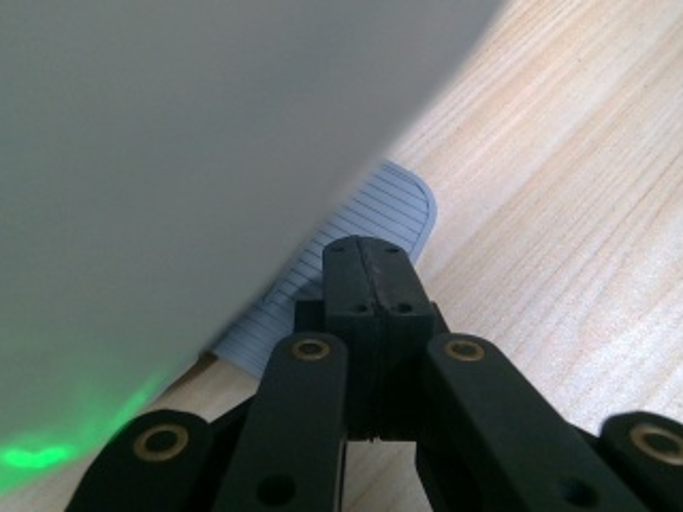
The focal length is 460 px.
The range from the camera to the grey ribbed pedal at x=383, y=201 is 13.3 cm.
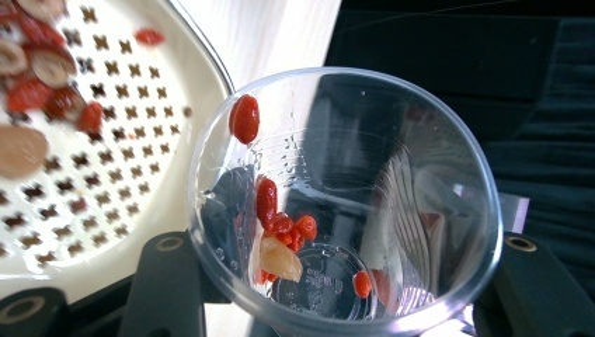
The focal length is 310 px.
The range from the camera to the strainer at x=105, y=156 is 14.7 cm.
